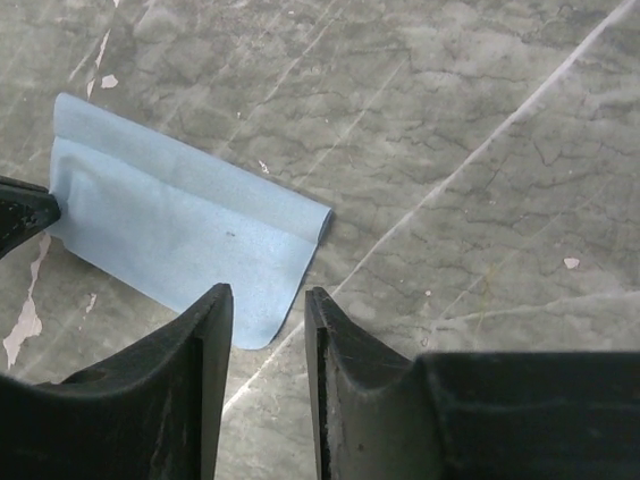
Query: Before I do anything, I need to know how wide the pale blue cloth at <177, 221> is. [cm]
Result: About 6.8 centimetres.
